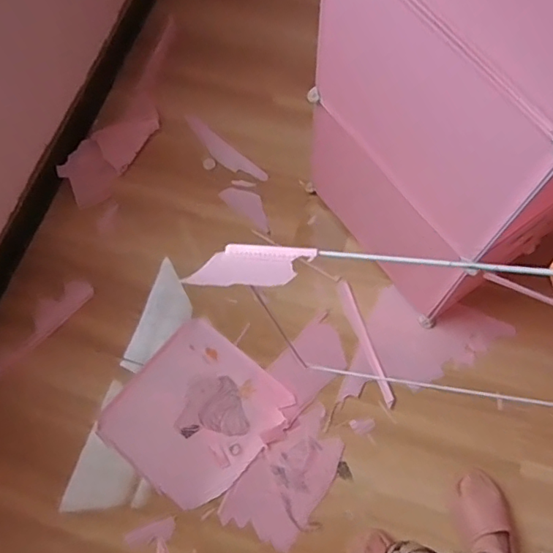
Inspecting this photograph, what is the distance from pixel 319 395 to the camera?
1212mm

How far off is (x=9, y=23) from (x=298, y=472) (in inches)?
51.33

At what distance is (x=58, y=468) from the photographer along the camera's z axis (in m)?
1.194

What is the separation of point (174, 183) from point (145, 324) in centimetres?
40.5

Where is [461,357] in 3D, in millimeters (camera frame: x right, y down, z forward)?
(452, 197, 1266)

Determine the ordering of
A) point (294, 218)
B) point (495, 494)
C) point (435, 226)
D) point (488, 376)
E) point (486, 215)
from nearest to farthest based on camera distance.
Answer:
point (486, 215), point (435, 226), point (495, 494), point (488, 376), point (294, 218)

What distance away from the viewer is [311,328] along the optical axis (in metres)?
1.308

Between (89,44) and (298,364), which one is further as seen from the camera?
(89,44)

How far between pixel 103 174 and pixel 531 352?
3.963ft

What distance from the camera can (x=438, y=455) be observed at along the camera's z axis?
3.843ft

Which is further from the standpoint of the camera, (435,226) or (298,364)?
(298,364)

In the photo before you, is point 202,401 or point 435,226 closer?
point 435,226

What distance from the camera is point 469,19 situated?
919 millimetres

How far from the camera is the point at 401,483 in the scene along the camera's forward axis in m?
1.155

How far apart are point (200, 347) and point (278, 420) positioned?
0.838 ft

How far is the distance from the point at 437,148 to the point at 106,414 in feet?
3.111

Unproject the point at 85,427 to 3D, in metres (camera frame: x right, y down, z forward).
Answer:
(-0.453, 0.359, 1.235)

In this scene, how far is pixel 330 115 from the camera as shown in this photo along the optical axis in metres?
1.083

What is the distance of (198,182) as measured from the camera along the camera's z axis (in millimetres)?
1453

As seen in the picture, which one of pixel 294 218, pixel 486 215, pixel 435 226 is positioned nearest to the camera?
pixel 486 215

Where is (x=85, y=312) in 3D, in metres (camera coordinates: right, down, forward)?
(-0.483, 0.092, 1.316)

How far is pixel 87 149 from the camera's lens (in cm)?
149.2

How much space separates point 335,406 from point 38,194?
956 mm
